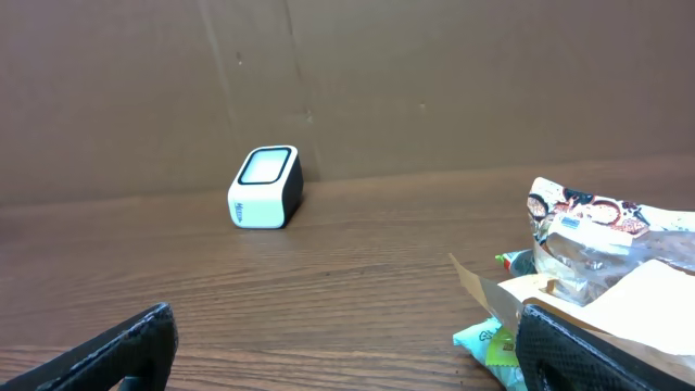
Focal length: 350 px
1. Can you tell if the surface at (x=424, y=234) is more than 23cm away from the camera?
yes
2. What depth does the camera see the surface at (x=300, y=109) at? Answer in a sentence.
I'd say 61.4cm.
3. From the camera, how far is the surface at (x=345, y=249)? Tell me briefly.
44.9cm, roughly.
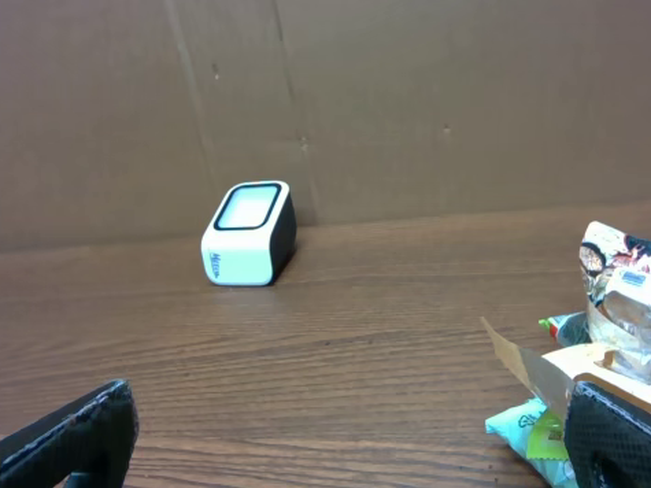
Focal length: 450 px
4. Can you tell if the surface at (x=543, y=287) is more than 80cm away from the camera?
no
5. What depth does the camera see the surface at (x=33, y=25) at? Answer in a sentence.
I'd say 62.1cm.
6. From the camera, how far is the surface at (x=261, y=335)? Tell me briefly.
44.0cm, roughly.
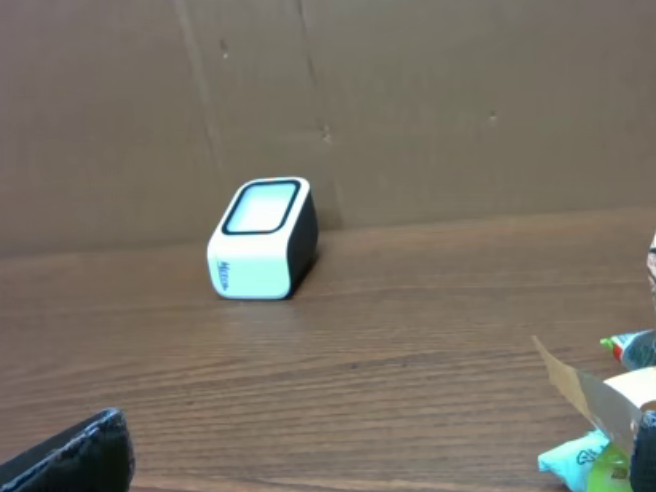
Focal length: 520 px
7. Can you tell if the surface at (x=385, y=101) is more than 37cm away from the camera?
yes
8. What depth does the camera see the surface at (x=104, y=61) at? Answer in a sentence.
I'd say 64.9cm.
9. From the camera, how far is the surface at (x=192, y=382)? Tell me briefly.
43.4cm, roughly.
